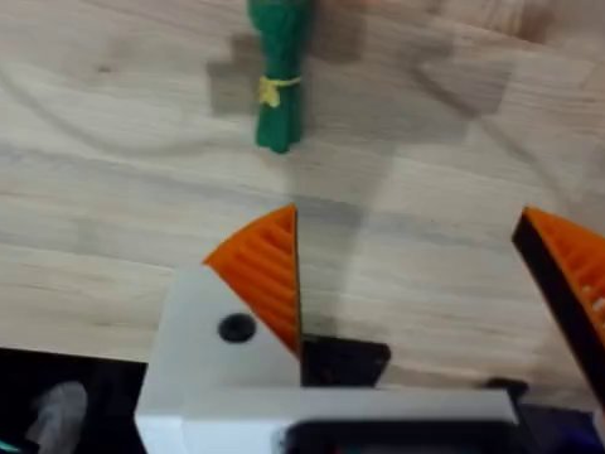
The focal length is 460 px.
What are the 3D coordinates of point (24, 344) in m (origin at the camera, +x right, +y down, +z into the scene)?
(-0.249, 0.106, 0.407)

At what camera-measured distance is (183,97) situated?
0.276 metres

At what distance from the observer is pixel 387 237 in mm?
355

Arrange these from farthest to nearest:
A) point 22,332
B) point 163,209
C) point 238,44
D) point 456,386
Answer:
point 456,386, point 22,332, point 163,209, point 238,44

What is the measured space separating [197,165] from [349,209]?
0.113 metres

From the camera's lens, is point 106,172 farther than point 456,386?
No

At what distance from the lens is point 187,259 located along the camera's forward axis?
35.6 cm

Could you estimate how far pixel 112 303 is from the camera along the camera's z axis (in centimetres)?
38.1

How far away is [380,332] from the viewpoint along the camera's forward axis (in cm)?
42.2

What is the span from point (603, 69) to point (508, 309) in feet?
0.697

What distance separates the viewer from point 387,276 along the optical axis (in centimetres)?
38.0

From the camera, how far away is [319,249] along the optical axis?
0.358 meters

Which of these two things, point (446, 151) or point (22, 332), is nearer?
point (446, 151)

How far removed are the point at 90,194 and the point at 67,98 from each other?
69 millimetres

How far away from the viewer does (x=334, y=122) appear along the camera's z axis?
293 mm

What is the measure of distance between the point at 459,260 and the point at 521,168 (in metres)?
0.088

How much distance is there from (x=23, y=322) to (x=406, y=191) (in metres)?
0.336

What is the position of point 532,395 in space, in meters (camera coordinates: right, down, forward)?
(0.247, 0.181, 0.494)

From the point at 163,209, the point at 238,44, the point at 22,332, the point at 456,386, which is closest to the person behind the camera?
the point at 238,44

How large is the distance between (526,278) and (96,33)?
14.29 inches

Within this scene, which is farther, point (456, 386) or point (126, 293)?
point (456, 386)

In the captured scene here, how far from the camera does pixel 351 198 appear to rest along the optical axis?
0.330 metres

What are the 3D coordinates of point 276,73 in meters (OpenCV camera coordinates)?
(-0.014, -0.084, 0.253)
